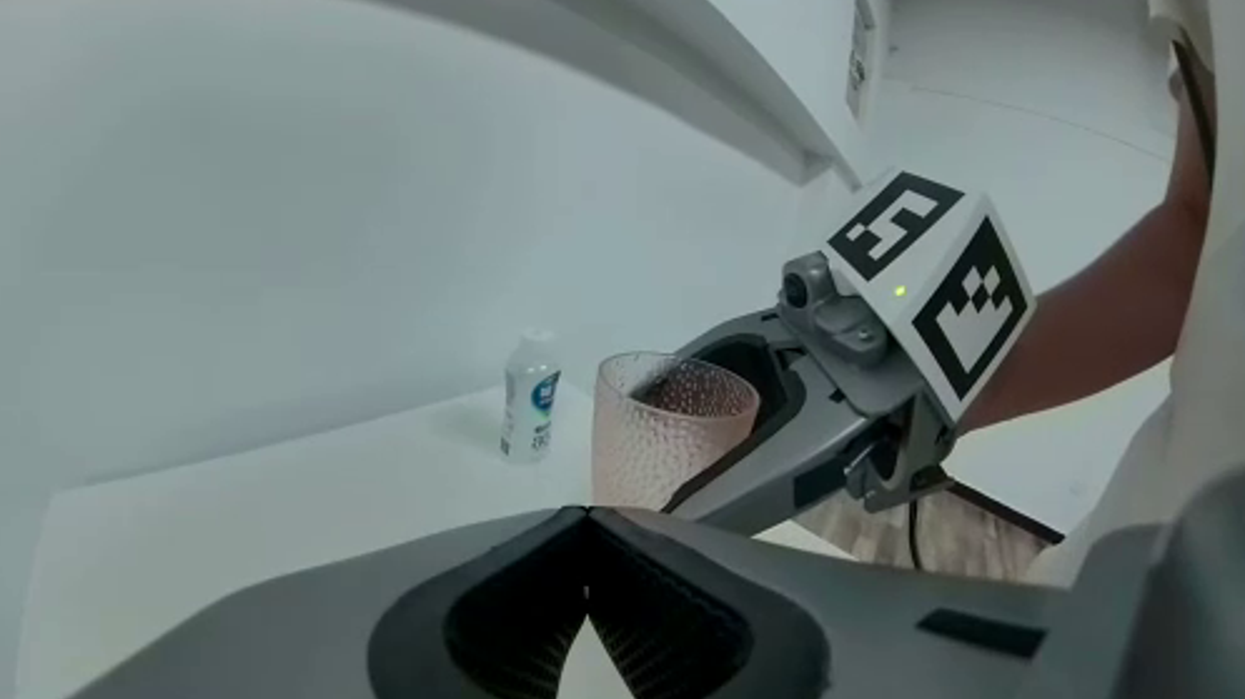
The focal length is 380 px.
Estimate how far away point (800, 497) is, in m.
0.129
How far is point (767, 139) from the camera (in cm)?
111.0
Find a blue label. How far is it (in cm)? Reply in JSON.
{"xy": [529, 397], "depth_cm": 43.9}
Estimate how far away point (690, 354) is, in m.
0.220
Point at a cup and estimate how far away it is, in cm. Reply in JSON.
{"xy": [670, 424], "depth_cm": 14.4}
